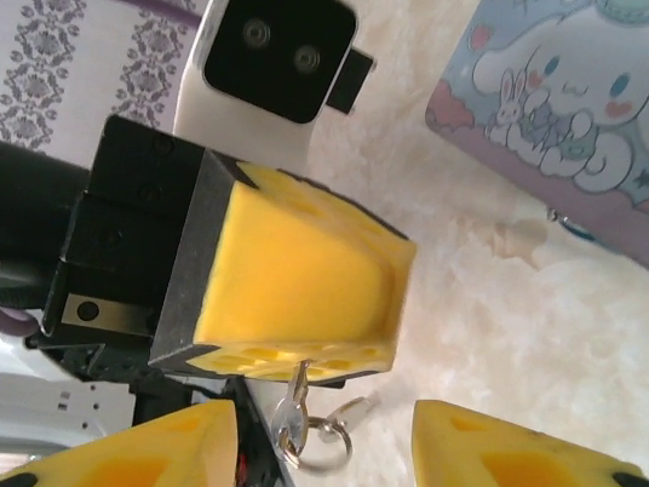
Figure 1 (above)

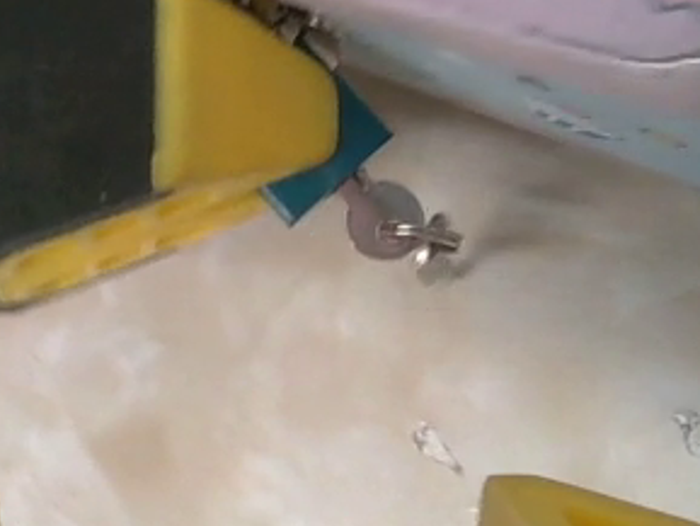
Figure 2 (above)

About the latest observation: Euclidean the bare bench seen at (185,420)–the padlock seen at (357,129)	9.9 centimetres
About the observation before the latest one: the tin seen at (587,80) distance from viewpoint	17.2 centimetres
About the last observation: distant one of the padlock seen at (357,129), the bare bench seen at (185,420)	The bare bench
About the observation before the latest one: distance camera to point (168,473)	6.5 centimetres
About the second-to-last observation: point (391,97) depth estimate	45.4 centimetres
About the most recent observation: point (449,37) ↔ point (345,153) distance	4.0 centimetres
